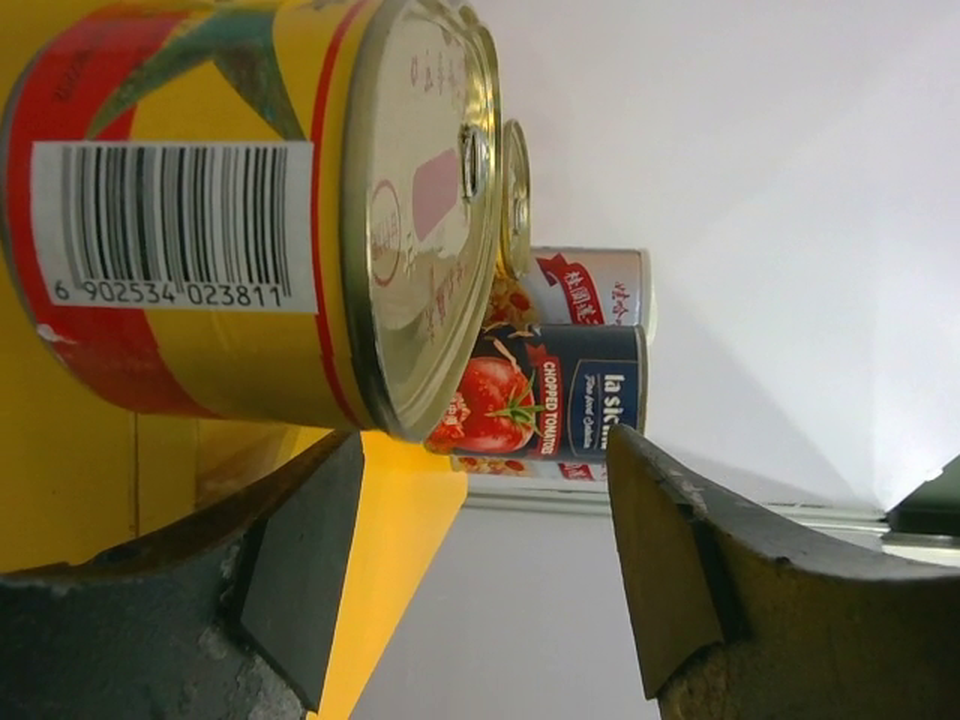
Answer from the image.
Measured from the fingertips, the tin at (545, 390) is 13 cm away.
